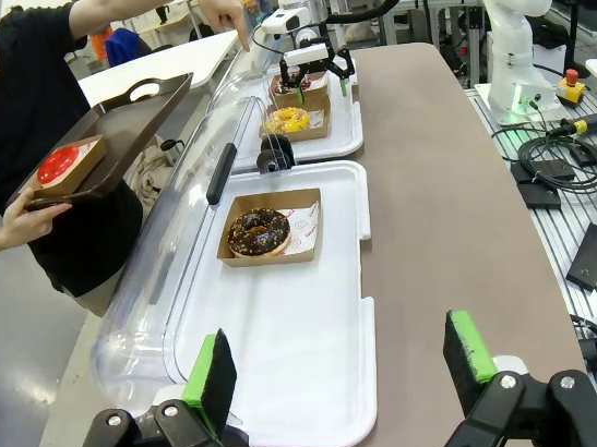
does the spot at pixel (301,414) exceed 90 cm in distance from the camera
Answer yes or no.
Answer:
No.
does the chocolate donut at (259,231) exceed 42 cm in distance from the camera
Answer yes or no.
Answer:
Yes.
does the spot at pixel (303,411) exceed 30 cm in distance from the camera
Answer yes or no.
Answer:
Yes.
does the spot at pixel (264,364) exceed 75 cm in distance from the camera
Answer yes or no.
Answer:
No.
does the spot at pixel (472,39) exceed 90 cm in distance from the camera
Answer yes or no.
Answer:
Yes.
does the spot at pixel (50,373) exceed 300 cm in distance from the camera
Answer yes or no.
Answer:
No.
